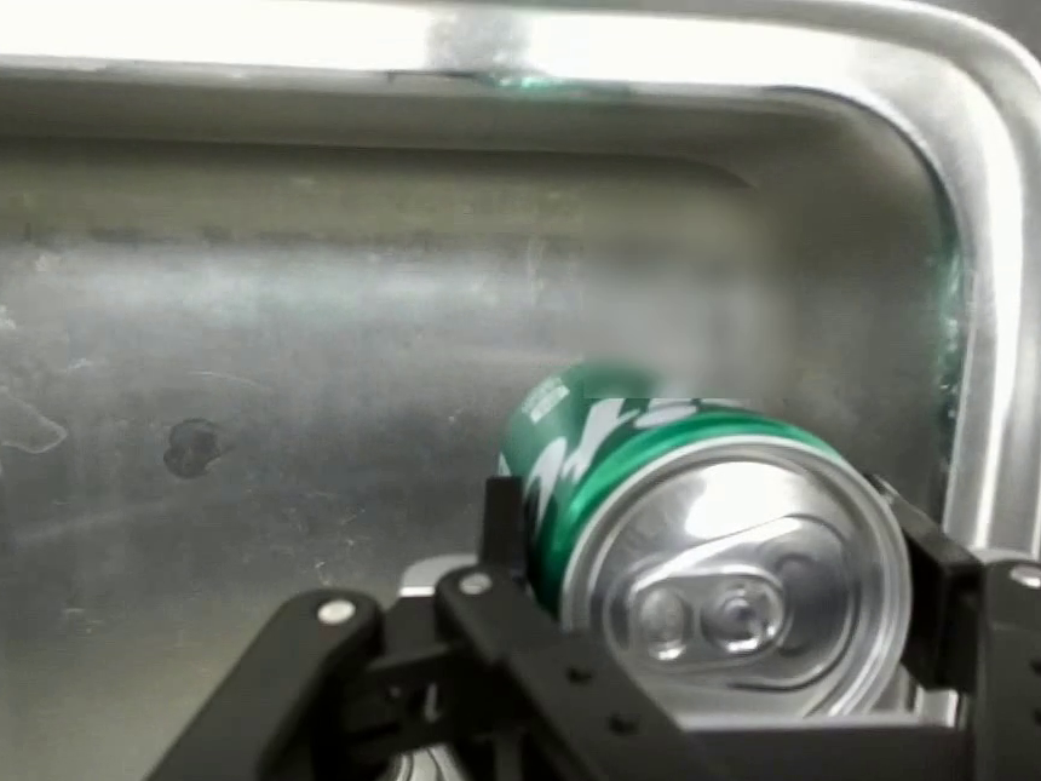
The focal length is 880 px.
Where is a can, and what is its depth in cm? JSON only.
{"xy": [719, 543], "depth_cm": 14.1}
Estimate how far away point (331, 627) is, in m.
0.113
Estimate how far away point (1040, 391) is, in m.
0.238
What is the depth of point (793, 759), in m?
0.090
